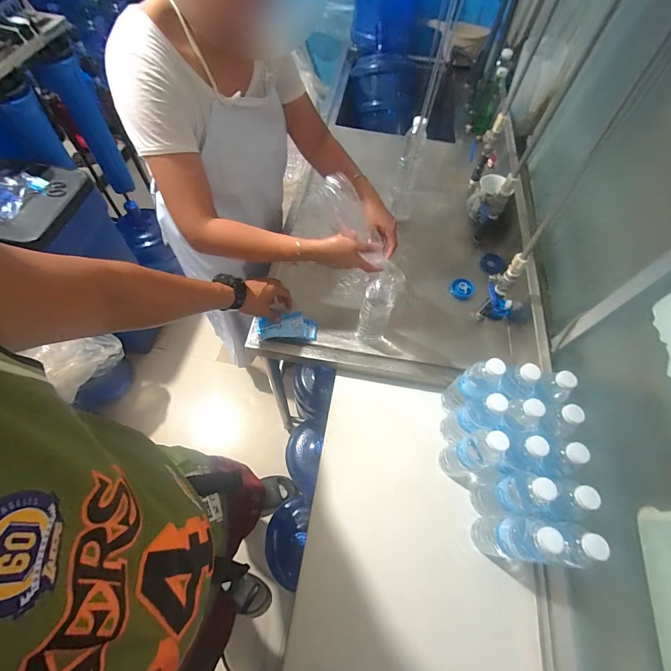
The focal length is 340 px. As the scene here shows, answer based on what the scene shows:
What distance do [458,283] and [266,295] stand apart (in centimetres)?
49.7

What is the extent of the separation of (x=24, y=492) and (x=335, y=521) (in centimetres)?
57.6

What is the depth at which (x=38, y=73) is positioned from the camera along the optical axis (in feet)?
4.060

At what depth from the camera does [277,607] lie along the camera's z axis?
1.329 m

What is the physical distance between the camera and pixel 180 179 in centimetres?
59.9

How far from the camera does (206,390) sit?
67.89 inches

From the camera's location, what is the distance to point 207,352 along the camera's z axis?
1.748 m

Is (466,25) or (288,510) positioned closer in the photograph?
(288,510)

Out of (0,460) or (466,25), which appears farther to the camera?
(466,25)

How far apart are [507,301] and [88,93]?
1.728 m

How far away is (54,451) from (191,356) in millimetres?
1603

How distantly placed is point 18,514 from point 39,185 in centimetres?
128.1

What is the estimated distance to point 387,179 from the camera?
1.388 metres

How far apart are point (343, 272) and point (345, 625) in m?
0.744

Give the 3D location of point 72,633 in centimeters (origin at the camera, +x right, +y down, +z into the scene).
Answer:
(-17.8, 20.1, 23.0)

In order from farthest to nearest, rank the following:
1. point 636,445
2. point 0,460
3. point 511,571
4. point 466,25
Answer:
point 466,25
point 511,571
point 636,445
point 0,460

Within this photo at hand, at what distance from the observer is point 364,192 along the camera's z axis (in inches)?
30.56

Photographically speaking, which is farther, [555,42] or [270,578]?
[270,578]

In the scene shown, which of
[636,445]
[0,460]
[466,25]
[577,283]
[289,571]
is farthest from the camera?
[466,25]

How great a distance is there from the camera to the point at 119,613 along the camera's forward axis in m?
0.266

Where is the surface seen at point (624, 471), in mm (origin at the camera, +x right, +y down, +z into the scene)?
(471, 222, 556)

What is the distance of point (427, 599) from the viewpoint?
2.092 ft

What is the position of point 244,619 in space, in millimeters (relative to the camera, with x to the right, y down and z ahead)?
(-357, 1121, 1342)
